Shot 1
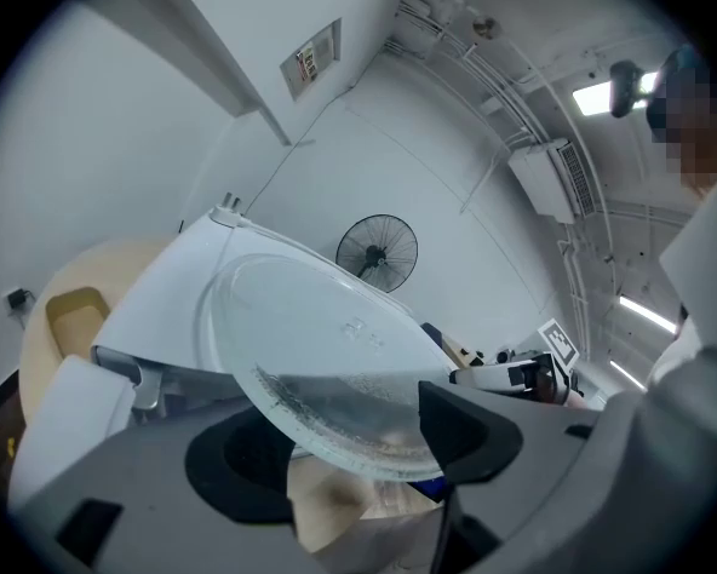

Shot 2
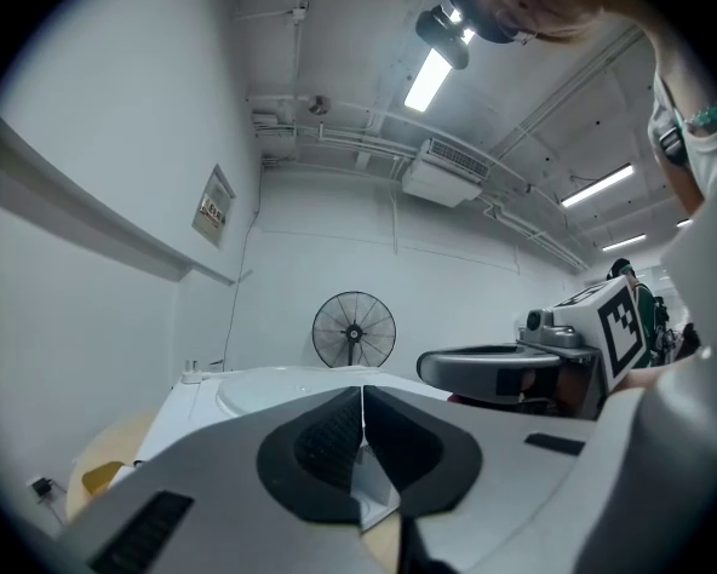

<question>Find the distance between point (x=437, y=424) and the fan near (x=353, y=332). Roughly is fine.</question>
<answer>1.6 m</answer>
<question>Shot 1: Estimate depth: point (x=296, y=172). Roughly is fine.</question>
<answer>1.5 m</answer>
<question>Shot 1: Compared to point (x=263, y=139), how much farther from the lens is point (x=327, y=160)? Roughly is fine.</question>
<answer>0.5 m</answer>
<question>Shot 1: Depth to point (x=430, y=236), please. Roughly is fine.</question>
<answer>1.8 m</answer>
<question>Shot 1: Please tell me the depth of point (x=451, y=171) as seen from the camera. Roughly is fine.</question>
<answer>1.6 m</answer>
